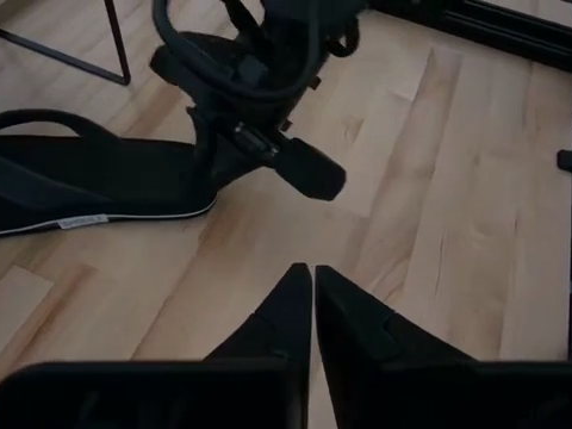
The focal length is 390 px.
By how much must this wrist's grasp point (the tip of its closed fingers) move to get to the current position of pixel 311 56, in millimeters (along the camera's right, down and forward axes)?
(10, -127, 153)

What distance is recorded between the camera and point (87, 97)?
0.438 m

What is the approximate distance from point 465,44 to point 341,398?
64.2 cm

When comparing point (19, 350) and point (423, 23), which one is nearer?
point (19, 350)

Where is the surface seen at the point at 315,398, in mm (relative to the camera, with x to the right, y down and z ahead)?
(23, 146, 303)

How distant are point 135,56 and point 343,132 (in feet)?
0.916

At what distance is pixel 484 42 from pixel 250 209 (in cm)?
47.4

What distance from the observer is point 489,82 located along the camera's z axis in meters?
0.547

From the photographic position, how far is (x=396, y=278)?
36.7cm

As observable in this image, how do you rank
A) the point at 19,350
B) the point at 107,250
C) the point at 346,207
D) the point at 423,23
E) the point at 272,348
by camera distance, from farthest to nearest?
the point at 423,23, the point at 346,207, the point at 107,250, the point at 19,350, the point at 272,348

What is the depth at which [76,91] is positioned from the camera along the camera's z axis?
44.0 centimetres

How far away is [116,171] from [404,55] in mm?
423

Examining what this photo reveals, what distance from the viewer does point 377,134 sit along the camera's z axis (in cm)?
46.4

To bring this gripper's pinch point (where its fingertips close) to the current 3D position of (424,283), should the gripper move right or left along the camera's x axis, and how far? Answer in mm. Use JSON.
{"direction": "right", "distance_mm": 125}

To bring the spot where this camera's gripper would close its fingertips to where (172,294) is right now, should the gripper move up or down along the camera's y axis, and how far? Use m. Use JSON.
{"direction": "down", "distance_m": 0.050}

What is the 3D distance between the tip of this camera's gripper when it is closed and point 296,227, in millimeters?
272

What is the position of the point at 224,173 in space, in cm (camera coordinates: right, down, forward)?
(-5.0, -3.4, 31.5)

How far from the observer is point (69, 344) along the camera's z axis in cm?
30.0

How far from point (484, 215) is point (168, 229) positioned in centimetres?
33.3

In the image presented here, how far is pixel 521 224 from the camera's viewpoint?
0.424 m

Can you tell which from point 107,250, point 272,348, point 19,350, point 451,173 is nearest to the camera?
point 272,348

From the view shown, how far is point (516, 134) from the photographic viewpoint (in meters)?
0.500

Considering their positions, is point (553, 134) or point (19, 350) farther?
point (553, 134)

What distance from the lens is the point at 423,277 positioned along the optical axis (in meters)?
0.372

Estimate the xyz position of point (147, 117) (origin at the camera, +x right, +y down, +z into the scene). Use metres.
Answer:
(-0.157, -0.110, 0.432)

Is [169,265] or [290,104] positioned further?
[169,265]

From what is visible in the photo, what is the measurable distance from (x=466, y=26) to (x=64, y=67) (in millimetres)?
566
